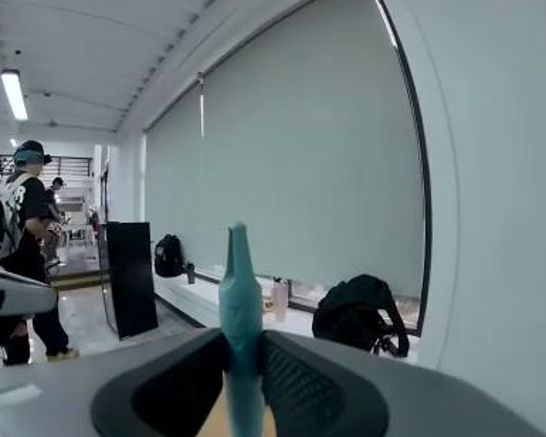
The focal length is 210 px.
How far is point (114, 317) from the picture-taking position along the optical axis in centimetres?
144.6

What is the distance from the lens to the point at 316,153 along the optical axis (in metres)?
1.240

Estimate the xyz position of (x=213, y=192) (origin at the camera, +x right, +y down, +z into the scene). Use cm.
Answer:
(-52.9, -23.9, 185.9)

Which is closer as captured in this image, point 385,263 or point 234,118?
point 385,263

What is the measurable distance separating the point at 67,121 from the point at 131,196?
1842mm

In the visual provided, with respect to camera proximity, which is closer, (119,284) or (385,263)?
(385,263)

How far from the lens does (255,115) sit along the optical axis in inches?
59.63

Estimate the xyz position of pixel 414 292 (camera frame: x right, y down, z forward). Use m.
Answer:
(0.699, 0.352, 0.933)

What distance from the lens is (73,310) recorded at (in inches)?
72.05

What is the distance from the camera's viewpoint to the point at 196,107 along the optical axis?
2024mm

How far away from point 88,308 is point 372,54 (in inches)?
141.33

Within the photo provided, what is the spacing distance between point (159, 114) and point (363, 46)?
2.675 m

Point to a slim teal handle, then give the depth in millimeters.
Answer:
(238, 295), 96 millimeters

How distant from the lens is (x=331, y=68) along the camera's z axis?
3.735ft

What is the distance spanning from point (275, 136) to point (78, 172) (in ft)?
25.779

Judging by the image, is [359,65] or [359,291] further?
[359,65]

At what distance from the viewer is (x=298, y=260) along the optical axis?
1.338 m

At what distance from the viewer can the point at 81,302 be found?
2.078m
